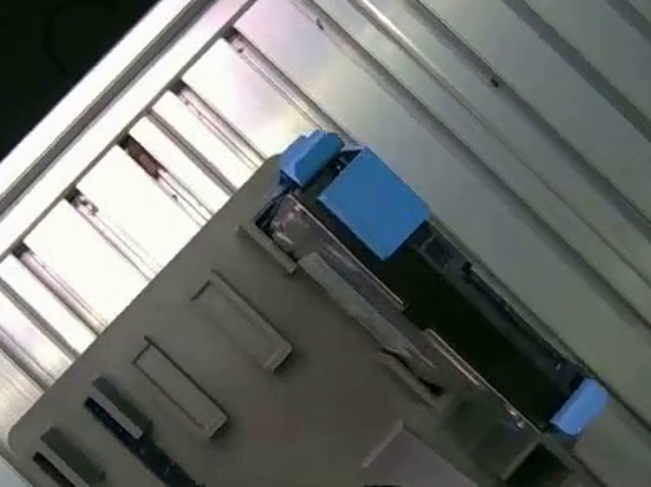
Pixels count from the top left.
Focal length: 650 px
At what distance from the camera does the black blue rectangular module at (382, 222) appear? 17.9 centimetres
